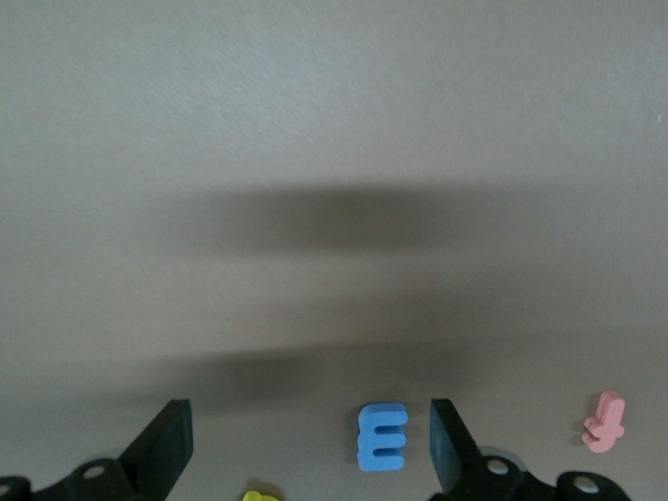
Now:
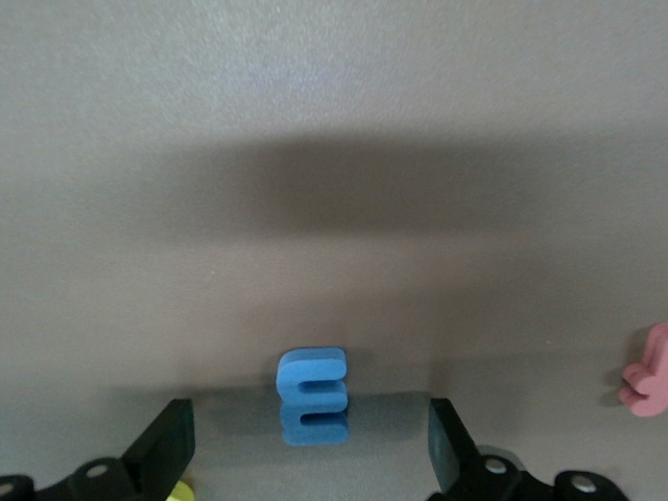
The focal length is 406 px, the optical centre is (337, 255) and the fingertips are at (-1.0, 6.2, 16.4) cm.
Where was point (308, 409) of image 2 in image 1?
[379, 445]
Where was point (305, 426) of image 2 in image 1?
[376, 457]
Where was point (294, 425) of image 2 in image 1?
[369, 456]
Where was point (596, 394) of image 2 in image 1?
[567, 436]
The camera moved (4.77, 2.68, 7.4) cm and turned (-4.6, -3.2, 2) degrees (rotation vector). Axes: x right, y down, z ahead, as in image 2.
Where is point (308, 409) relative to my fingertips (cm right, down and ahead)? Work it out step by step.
Match in image 1: (379, 445)
Lens distortion: small
With the camera's turn undone = (379, 445) rotated by (4.6, 3.2, -2) degrees = (406, 406)
Disparity in x = 406 − 308 = 98 px
Pixels from centre = 406 − 337 = 69 px
Depth = (focal length × move right − pixels from centre × move ahead) ÷ disparity = (406 × 4.77 − 69 × 7.4) ÷ 98 = (1936.62 − 510.6) ÷ 98 = 1426.02 ÷ 98 = 14.6 cm
Right of the camera = (x − centre x) × depth ÷ focal length = (308 − 337) × 14.6 ÷ 406 = -1.0 cm
Down from the camera = (y − centre y) × depth ÷ focal length = (409 − 255) × 14.6 ÷ 406 = 5.5 cm
Offset = (right, down, depth) − fingertips = (-1.0, 5.5, 14.6) − (-1.0, 6.2, 16.4) = (0.0, -0.7, -1.8) cm
Is that point where the fingertips would close? yes
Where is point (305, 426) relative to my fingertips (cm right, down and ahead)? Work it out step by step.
Match in image 1: (376, 457)
Lens distortion: small
With the camera's turn undone = (376, 457) rotated by (4.6, 3.2, -2) degrees = (404, 417)
Disparity in x = 404 − 305 = 99 px
Pixels from centre = 404 − 337 = 67 px
Depth = (focal length × move right − pixels from centre × move ahead) ÷ disparity = (406 × 4.77 − 67 × 7.4) ÷ 99 = (1936.62 − 495.8) ÷ 99 = 1440.82 ÷ 99 = 14.6 cm
Right of the camera = (x − centre x) × depth ÷ focal length = (305 − 337) × 14.6 ÷ 406 = -1.2 cm
Down from the camera = (y − centre y) × depth ÷ focal length = (426 − 255) × 14.6 ÷ 406 = 6.1 cm
Offset = (right, down, depth) − fingertips = (-1.2, 6.1, 14.6) − (-1.0, 6.2, 16.4) = (-0.2, -0.1, -1.8) cm
Is that point where the fingertips would close? yes
